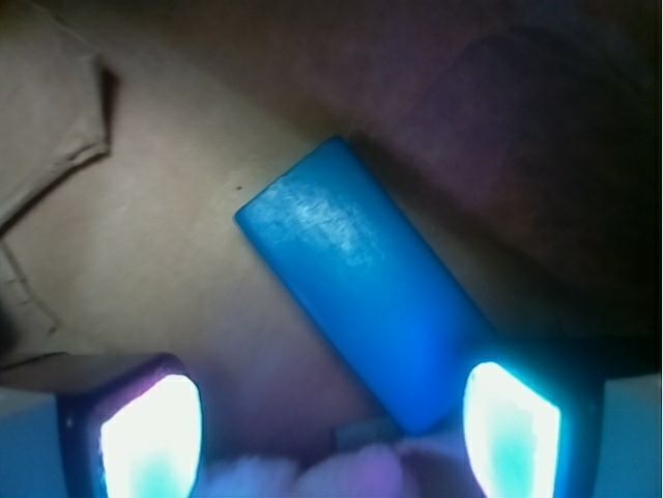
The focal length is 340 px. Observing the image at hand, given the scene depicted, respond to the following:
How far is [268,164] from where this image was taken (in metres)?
0.087

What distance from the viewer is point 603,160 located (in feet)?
0.284

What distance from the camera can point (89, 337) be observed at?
8.1 centimetres

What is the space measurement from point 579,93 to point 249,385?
0.384ft

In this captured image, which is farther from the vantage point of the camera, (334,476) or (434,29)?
(434,29)

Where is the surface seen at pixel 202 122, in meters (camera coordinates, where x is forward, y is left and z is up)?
(0.086, 0.029, 0.034)

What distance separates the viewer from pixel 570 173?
0.086 metres

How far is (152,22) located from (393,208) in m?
0.078

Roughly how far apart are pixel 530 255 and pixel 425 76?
5.4 centimetres

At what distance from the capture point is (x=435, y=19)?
85 mm

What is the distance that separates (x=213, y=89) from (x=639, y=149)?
0.119 meters

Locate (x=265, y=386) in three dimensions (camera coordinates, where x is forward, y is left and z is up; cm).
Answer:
(8.3, 1.2, -3.2)

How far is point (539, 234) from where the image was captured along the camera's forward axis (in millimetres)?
86

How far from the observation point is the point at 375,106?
8.7cm

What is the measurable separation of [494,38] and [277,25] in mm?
58

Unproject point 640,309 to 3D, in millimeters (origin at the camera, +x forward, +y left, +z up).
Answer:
(87, -91, -16)

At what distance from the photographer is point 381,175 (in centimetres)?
8.6

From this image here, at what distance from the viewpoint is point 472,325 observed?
0.076 m

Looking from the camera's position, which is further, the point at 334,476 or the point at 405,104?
the point at 405,104
